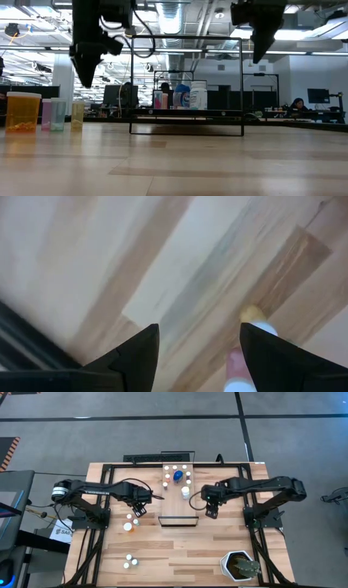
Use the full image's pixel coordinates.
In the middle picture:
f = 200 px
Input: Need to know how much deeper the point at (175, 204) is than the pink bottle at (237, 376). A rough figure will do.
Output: 0.03 m.
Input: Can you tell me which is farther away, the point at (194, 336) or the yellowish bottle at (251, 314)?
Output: The point at (194, 336).
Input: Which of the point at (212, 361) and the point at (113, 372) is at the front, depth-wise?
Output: The point at (113, 372).
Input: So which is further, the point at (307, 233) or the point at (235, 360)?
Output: The point at (235, 360).
